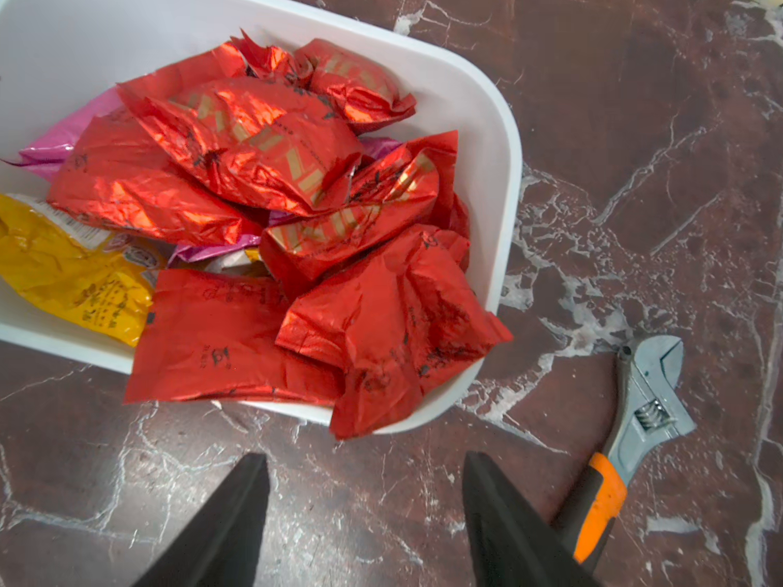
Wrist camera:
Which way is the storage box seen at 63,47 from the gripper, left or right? Left!
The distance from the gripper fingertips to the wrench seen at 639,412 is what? Roughly 20.3 cm.
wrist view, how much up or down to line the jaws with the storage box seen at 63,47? Looks like 10.4 cm up.
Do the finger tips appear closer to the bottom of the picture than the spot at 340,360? Yes.
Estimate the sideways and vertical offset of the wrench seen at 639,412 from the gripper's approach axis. You'd move 16.5 cm right and 7.6 cm down.
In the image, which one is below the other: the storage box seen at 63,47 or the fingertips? The fingertips appear below the storage box seen at 63,47 in the image.
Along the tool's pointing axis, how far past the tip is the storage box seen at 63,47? About 13.7 cm, forward only.
